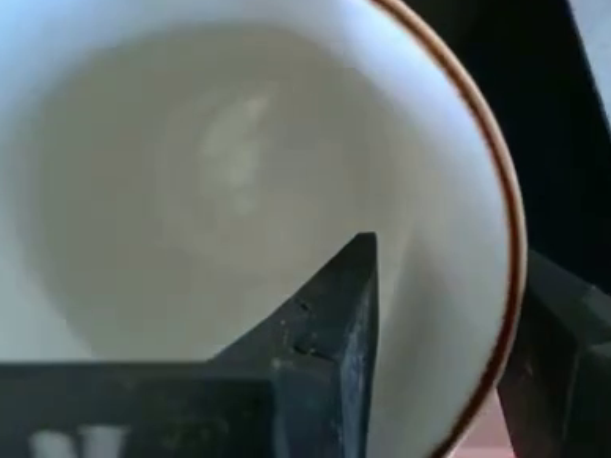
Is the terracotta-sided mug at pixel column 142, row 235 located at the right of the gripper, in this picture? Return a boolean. False
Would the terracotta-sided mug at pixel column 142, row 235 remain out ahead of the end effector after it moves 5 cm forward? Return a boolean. False
